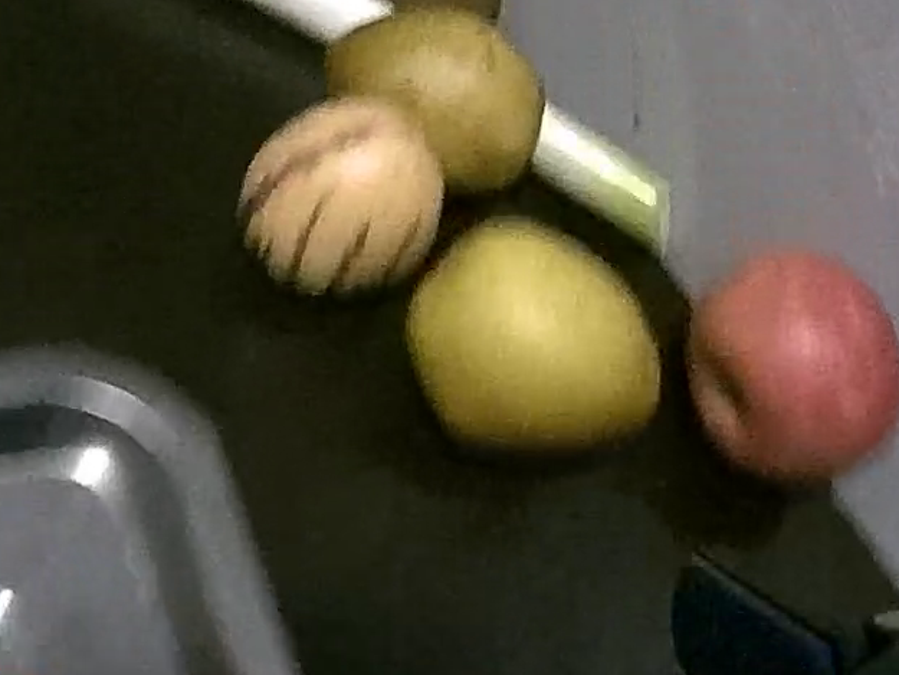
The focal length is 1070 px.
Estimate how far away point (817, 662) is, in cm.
10.5
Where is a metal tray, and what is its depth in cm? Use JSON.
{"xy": [167, 454], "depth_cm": 23.7}
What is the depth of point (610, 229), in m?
0.36
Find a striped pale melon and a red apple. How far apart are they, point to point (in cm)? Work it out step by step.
Striped pale melon: at (343, 197), depth: about 26.6 cm
Red apple: at (800, 367), depth: about 26.5 cm
Offset across the image: about 12.9 cm
Depth offset = 26.6 - 26.5 = 0.1 cm
Total distance = sqrt(offset across the image^2 + depth offset^2) = sqrt(12.9^2 + 0.1^2) = 12.9 cm
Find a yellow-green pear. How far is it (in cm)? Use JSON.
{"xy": [534, 338], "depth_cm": 24.9}
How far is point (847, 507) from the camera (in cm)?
31.2
